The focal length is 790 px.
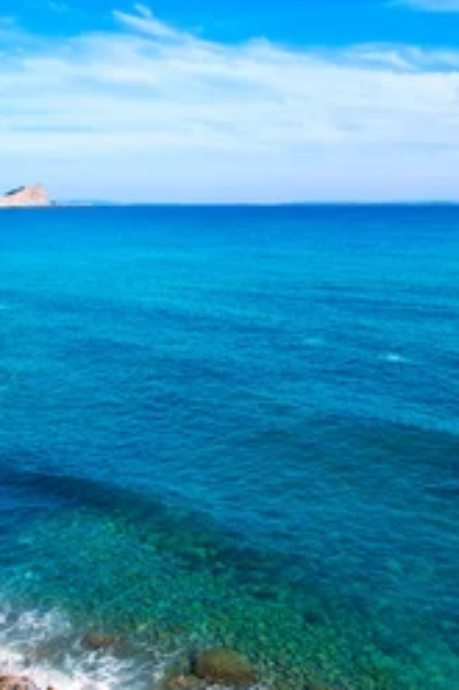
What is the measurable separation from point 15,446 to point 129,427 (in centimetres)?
689

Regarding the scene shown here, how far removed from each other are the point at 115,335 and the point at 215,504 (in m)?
40.0

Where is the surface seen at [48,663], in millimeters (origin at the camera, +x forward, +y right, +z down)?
(27692, -6134, 10845)

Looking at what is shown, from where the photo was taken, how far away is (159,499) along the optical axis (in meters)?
39.5

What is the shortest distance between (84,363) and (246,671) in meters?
41.9

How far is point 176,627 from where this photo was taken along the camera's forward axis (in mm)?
29630

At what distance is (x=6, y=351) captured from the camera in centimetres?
7134

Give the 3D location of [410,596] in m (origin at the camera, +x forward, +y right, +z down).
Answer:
(30.76, 6.98, 9.68)

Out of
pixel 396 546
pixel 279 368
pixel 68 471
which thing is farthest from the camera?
pixel 279 368

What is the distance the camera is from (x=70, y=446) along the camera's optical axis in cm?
4683

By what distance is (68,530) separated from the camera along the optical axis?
37.2 metres

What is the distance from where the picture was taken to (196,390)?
56.1 metres

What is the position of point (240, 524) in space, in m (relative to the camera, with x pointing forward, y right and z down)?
(36.77, 0.55, 8.25)

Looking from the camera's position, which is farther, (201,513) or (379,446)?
(379,446)

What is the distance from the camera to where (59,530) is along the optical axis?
37.2 meters

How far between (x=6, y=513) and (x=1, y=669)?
1228 centimetres

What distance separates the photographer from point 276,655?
27907mm

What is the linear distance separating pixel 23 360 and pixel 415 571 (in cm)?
4396

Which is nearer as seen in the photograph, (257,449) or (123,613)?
(123,613)

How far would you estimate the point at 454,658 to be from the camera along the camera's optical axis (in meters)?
27.3

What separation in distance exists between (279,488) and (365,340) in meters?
31.9

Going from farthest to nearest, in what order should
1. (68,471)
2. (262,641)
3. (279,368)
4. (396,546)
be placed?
(279,368), (68,471), (396,546), (262,641)

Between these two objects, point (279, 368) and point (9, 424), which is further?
point (279, 368)
